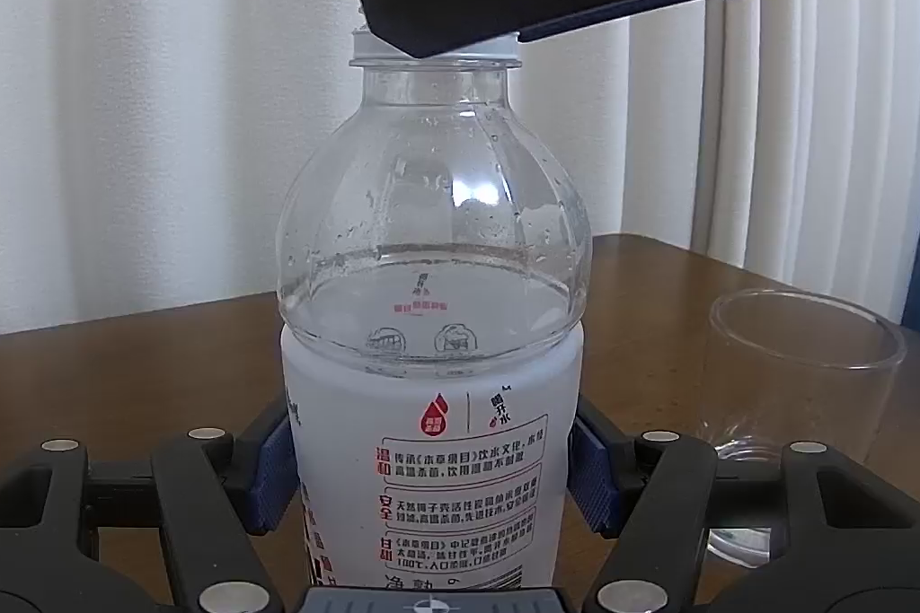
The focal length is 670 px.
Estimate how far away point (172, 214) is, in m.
0.448
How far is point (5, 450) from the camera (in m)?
0.255
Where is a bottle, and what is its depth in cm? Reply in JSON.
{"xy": [434, 237], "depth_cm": 10.0}
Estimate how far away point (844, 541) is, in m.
0.063
